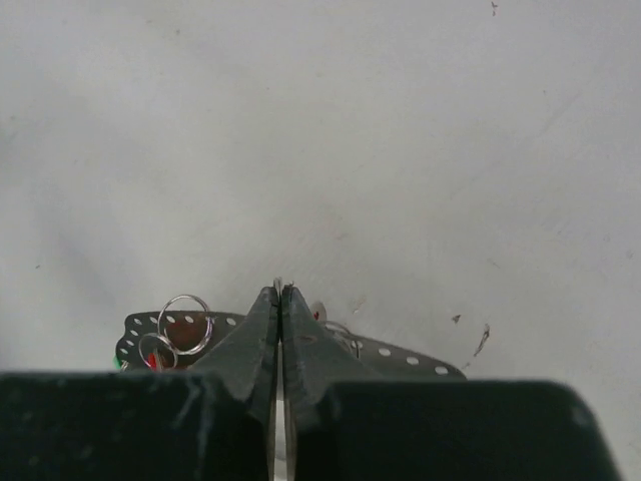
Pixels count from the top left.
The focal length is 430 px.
Where along the depth axis is the point at [638, 457], counting from the camera?
[A] 0.34 metres
[B] 0.57 metres
[C] 0.20 metres
[D] 0.12 metres
[C]
Give me the range from the camera to the point at [415, 331].
[A] 0.23 metres
[B] 0.33 metres
[A]
Find the real distance, not the image one, between the point at [478, 64] and the point at [595, 283].
[A] 0.08 metres
[B] 0.15 metres
[B]
What's the camera depth reading for the point at [478, 64]?
[A] 0.04 metres
[B] 0.08 metres
[C] 0.28 metres
[D] 0.15 metres
[C]
